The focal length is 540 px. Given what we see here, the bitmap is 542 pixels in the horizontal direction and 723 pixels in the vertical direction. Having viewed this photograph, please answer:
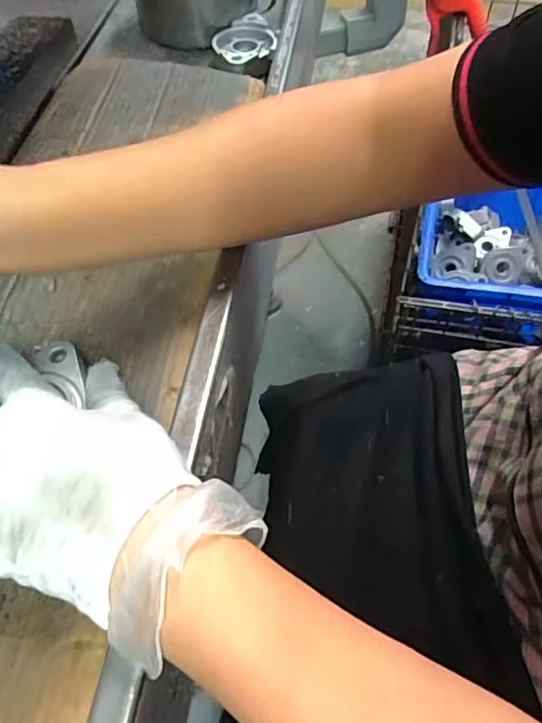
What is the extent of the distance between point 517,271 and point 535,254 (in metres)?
0.043

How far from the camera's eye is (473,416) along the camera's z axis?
568 mm

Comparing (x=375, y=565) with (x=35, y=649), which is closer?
(x=35, y=649)

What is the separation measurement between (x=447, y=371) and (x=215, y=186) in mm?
416

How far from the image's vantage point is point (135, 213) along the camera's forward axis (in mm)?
284

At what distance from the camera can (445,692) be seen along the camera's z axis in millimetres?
222

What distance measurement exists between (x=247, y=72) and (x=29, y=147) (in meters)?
0.219

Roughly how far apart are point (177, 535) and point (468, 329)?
750 millimetres

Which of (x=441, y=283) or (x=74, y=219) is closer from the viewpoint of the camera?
(x=74, y=219)

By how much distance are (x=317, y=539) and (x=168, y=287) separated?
0.355 metres

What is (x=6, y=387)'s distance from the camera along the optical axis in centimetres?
27.0

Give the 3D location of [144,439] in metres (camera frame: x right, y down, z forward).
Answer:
(-0.060, 0.037, 0.254)

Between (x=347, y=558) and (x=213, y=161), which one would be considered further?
(x=347, y=558)

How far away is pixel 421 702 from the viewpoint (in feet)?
0.691

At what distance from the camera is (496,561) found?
463 millimetres

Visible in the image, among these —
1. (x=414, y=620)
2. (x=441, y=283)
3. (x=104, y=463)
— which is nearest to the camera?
(x=104, y=463)

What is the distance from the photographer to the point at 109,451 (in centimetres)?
23.9

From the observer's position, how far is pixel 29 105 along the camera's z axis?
0.464 metres

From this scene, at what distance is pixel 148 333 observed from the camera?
348 millimetres

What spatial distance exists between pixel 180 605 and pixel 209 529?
0.030 meters

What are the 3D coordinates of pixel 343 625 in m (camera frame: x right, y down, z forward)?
(0.031, 0.112, 0.229)

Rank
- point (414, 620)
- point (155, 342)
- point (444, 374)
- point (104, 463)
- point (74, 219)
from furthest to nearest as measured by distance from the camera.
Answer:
point (444, 374) → point (414, 620) → point (155, 342) → point (74, 219) → point (104, 463)

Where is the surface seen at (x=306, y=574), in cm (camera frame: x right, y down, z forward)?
(3.8, 23.0, 58.3)
